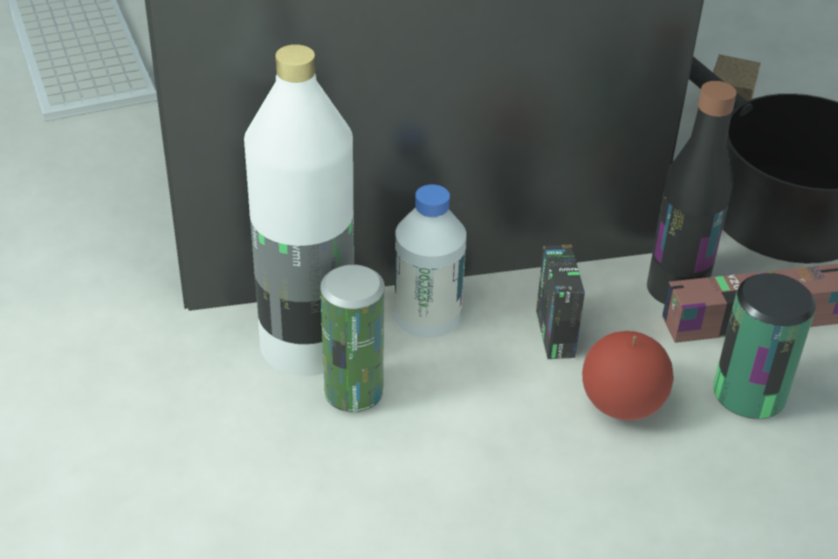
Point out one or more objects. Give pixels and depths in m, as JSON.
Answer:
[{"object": "box", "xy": [559, 301], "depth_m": 1.153}]

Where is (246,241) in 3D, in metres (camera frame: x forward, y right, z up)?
(1.197, -0.159, 0.035)

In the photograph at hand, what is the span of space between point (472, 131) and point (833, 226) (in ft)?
1.274

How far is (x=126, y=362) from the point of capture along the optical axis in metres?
1.184

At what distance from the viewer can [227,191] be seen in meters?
1.155

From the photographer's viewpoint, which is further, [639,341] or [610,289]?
[610,289]

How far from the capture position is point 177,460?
1.099 m

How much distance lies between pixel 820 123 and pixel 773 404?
39.2 centimetres

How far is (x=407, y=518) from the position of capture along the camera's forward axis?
105.9cm

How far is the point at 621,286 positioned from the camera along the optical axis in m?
1.281

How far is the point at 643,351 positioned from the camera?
110.9 centimetres

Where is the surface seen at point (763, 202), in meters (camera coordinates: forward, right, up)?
(1.284, 0.342, 0.077)

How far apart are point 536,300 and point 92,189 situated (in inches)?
19.25

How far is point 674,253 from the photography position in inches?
48.01

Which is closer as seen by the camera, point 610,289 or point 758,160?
point 610,289

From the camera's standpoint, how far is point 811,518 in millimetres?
1071

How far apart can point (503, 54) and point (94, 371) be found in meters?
0.464

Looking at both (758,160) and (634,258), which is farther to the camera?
(758,160)
